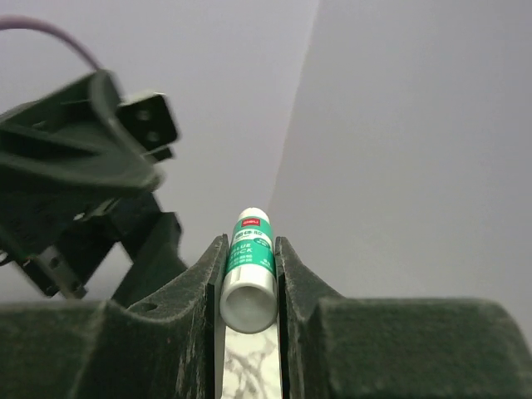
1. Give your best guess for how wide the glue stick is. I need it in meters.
0.017 metres
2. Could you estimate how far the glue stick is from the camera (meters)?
0.104 metres
